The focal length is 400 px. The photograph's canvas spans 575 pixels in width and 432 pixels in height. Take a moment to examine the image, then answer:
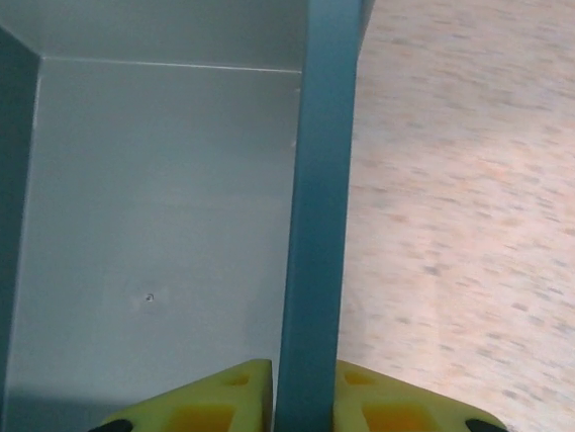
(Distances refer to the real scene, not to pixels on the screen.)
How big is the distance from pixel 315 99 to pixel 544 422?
0.192m

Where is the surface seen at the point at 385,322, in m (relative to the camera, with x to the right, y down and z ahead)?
(0.045, 0.049, 0.181)

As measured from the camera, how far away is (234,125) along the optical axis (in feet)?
0.589

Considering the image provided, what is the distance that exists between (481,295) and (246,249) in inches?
4.35

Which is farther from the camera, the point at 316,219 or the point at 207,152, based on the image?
the point at 207,152

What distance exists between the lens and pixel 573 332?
7.00 inches

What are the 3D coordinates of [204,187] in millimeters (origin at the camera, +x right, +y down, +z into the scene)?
(-37, -13, 178)

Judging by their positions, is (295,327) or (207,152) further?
(207,152)

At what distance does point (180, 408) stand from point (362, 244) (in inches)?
5.11

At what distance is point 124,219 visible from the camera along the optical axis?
0.179 m

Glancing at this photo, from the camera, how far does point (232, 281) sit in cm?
17.3

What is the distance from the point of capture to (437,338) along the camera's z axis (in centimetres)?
18.0

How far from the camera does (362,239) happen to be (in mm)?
185

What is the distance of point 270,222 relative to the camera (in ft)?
0.575

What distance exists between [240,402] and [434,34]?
18.9 centimetres

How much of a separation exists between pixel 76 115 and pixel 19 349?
10.7 centimetres

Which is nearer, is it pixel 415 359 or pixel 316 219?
pixel 316 219

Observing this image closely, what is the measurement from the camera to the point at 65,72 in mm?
183

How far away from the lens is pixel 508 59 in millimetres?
190

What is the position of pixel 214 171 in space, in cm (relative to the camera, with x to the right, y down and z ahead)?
(-3.3, -2.0, 17.8)

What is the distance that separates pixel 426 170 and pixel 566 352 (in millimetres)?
105
